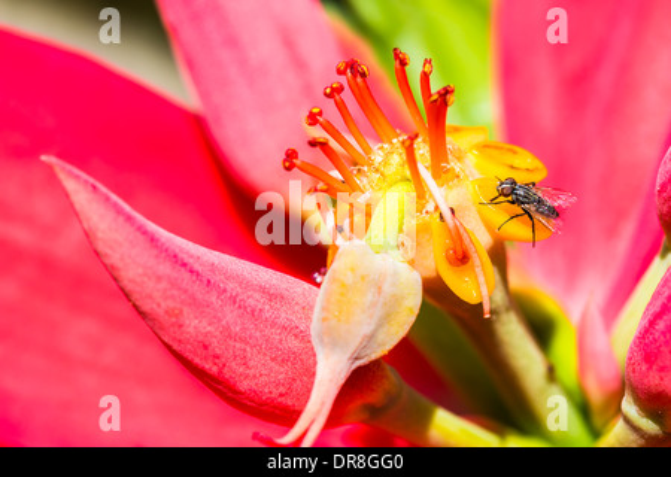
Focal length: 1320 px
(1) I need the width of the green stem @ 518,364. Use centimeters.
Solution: The span of the green stem @ 518,364 from edge to edge is 0.4cm.
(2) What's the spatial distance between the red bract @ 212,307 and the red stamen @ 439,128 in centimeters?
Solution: The Euclidean distance from the red bract @ 212,307 to the red stamen @ 439,128 measures 1.8cm.
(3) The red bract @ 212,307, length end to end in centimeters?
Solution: Tip to tip, the red bract @ 212,307 measures about 2.1cm.
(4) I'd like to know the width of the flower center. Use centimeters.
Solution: From the image, the width of the flower center is estimated at 1.5cm.
